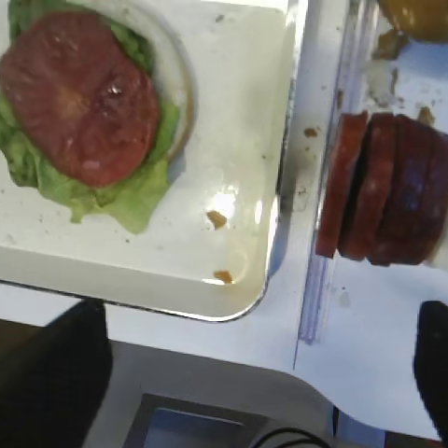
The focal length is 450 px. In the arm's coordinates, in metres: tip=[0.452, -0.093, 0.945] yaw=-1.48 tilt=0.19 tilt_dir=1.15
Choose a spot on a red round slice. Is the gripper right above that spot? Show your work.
Red round slice: pixel (85, 105)
Going straight down, the gripper lands at: (302, 204)
Offset right in the picture ≈ -0.099 m
Offset up in the picture ≈ 0.051 m
Picture right, in the arm's axes = (cos(yaw), sin(yaw)) = (cos(-1.48), sin(-1.48)) = (0.091, -0.996)
Picture up, in the arm's axes = (-sin(yaw), cos(yaw)) = (0.996, 0.091)
Move = offset right × picture right + offset up × picture up = -0.099 × (0.091, -0.996) + 0.051 × (0.996, 0.091) = (0.042, 0.103) m
Goal = tip + move = (0.452, -0.093) + (0.042, 0.103) = (0.494, 0.010) m
Length of the move = √(0.042² + 0.103²) = 0.111 m
Lined up (within 0.02 m)? 0.111 ≥ 0.02, so no
